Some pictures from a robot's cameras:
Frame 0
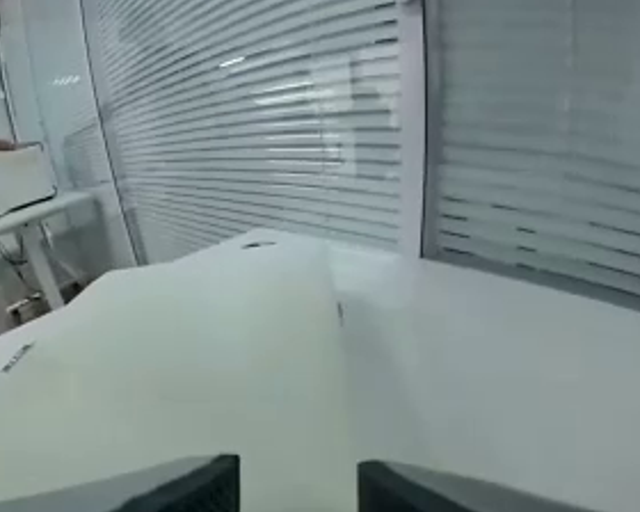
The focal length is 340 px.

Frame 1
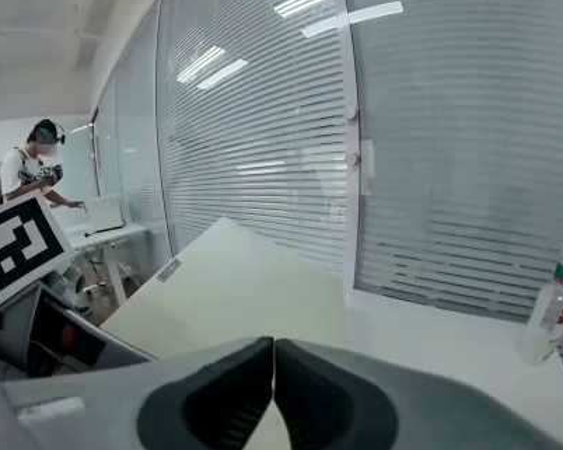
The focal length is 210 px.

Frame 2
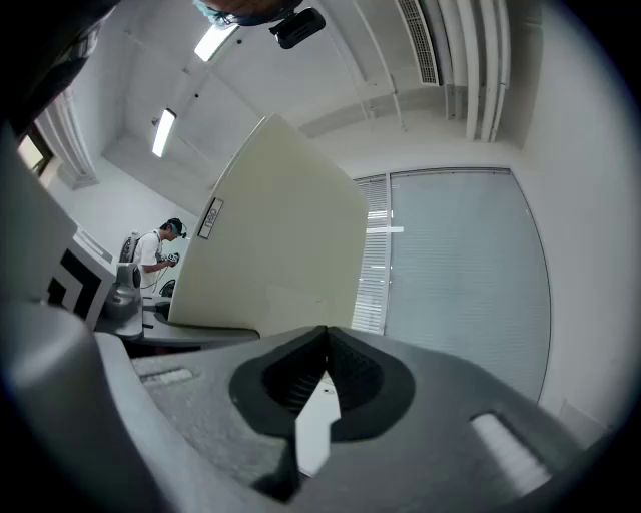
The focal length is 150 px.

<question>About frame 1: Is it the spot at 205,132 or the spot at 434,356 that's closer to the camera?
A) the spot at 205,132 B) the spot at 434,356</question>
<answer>B</answer>
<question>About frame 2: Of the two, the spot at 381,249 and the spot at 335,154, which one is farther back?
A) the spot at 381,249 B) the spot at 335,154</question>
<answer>B</answer>
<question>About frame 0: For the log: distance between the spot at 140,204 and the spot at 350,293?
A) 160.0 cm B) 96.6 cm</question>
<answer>B</answer>
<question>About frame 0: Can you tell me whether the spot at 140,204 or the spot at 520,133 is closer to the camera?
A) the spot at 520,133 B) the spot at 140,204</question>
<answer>A</answer>
